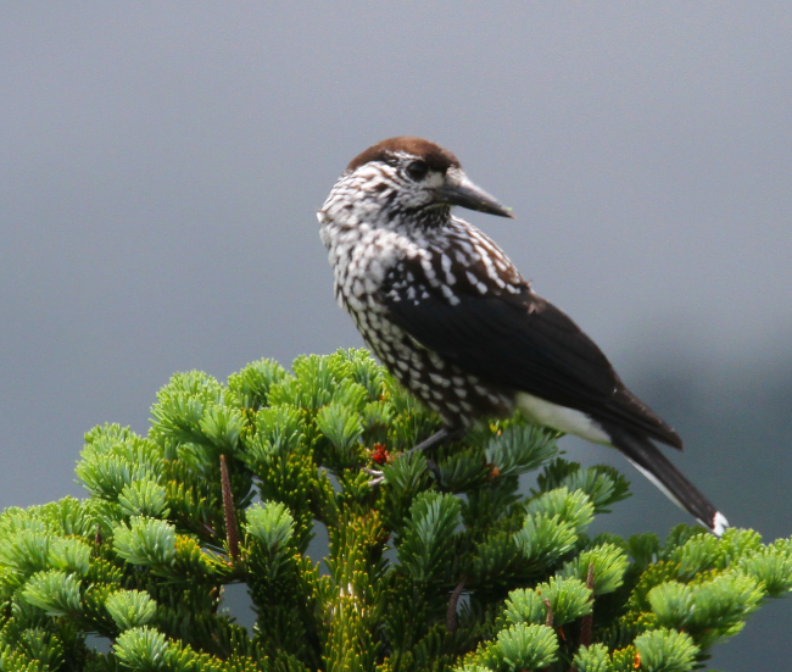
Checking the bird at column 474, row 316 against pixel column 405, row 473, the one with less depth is pixel column 405, row 473.
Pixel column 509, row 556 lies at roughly 53.3 centimetres from the camera.
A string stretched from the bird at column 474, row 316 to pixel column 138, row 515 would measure 23.1 centimetres.
